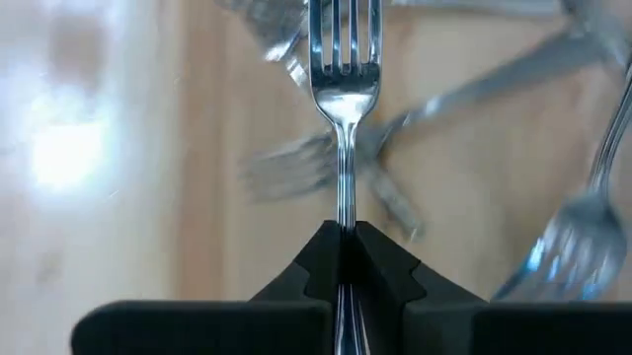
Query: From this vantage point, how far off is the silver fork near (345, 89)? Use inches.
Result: The camera is 4.3 in from the silver fork near (345, 89).
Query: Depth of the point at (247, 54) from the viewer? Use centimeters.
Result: That's 18.9 cm.
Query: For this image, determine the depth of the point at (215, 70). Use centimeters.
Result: It's roughly 19.1 cm from the lens.
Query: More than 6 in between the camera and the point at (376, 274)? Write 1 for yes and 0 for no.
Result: 0
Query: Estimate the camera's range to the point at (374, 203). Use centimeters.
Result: I'd say 16.0 cm.
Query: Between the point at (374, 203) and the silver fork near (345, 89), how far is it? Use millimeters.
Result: About 69 mm.
